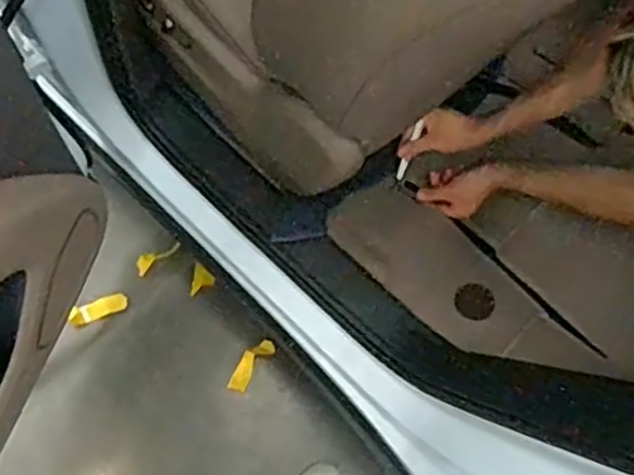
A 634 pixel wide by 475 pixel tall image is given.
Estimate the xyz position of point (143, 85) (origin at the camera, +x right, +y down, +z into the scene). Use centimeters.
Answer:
(-27.6, -23.9, 110.9)

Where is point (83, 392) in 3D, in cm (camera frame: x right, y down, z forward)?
(-48.9, 32.5, 143.0)

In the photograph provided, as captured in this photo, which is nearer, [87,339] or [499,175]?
[499,175]

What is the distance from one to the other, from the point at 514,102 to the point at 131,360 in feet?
2.950

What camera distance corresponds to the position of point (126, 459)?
1408 millimetres

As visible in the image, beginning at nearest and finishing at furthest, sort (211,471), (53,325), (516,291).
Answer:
(53,325)
(516,291)
(211,471)

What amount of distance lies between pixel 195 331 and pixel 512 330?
65.4 cm

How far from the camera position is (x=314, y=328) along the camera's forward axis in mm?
1152

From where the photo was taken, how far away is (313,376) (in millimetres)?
1378

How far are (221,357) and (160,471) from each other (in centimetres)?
26.2

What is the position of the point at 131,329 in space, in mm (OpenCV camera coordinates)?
(-392, 195, 1456)

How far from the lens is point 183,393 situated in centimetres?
143.9

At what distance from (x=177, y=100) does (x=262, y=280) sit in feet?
1.053

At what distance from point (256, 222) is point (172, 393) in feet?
1.620

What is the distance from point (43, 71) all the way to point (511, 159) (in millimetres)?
721

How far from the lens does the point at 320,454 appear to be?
1.340 metres

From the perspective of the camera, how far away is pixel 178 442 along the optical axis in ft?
4.637

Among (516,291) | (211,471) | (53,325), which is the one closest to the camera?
(53,325)

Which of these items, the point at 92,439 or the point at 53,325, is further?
the point at 92,439

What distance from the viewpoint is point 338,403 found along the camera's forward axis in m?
1.350

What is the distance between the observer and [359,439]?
4.437ft

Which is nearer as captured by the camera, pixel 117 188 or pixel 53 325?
pixel 53 325

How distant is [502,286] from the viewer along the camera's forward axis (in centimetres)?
111.0
